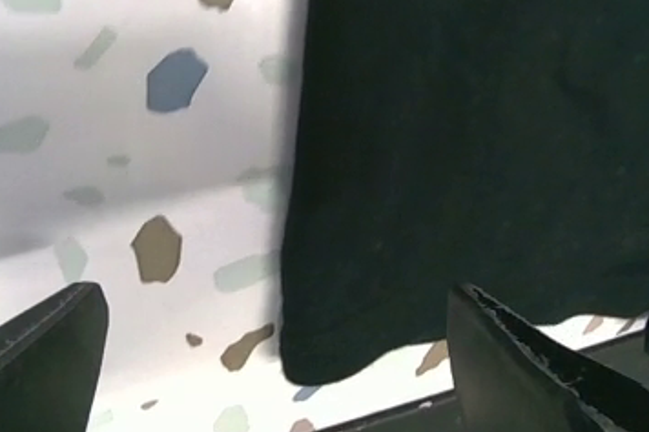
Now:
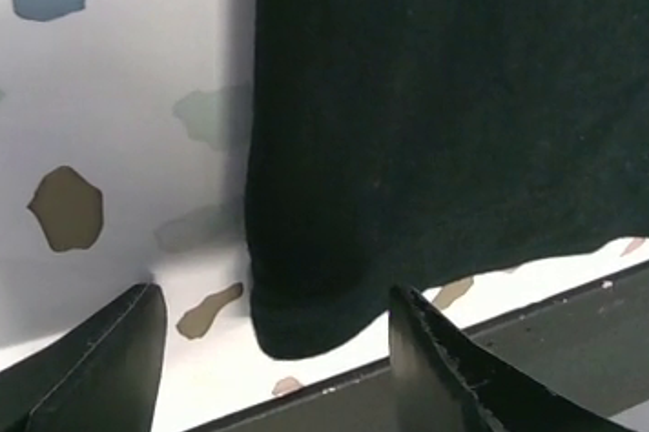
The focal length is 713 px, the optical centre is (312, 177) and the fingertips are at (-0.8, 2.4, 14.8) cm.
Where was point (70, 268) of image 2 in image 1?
[152, 298]
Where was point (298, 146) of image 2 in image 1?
[322, 210]
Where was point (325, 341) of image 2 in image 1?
[338, 371]
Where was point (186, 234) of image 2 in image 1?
[237, 277]
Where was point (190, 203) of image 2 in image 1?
[242, 252]
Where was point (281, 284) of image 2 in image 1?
[304, 320]
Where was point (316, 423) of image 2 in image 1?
out of view
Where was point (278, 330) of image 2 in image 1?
[300, 359]
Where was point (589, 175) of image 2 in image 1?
[545, 252]
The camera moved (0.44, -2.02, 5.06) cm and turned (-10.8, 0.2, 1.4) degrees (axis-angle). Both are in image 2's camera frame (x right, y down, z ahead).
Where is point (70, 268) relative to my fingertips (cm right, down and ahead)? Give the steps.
In image 1: (152, 298)
Lens distortion: small
Without the rotation = (152, 298) rotated by (10.8, -0.2, -1.4) degrees = (153, 166)
Disparity in y = 166 − 268 = -102 px
Pixels from centre = 166 − 177 = -11 px
Depth = (focal length × move down − pixels from centre × move ahead) / disparity = (713 × (-2.02) − (-11) × 5.06) / (-102) = (-1440.26 − (-55.66)) / (-102) = -1384.6 / (-102) = 13.6 cm
Right of the camera = (x − centre x) × depth / focal length = (70 − 312) × 13.6 / 713 = -4.6 cm
Down from the camera = (y − centre y) × depth / focal length = (268 − 177) × 13.6 / 713 = 1.7 cm
From the fingertips = (right, down, depth) − fingertips = (-4.6, 1.7, 13.6) − (-0.8, 2.4, 14.8) = (-3.8, -0.7, -1.2) cm
Would the fingertips close on that exact spot? maybe
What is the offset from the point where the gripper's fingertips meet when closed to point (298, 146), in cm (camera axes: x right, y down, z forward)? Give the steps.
In image 1: (322, 210)
Lens distortion: small
Without the rotation = (322, 210) rotated by (10.8, -0.2, -1.4) degrees = (319, 75)
Disparity in y = 75 − 146 = -71 px
Pixels from centre = 75 − 177 = -102 px
Depth = (focal length × move down − pixels from centre × move ahead) / disparity = (713 × (-2.02) − (-102) × 5.06) / (-71) = (-1440.26 − (-516.12)) / (-71) = -924.14 / (-71) = 13.0 cm
Right of the camera = (x − centre x) × depth / focal length = (298 − 312) × 13.0 / 713 = -0.3 cm
Down from the camera = (y − centre y) × depth / focal length = (146 − 177) × 13.0 / 713 = -0.6 cm
From the fingertips = (right, down, depth) − fingertips = (-0.3, -0.6, 13.0) − (-0.8, 2.4, 14.8) = (0.5, -3.0, -1.8) cm
Would the fingertips close on that exact spot? no
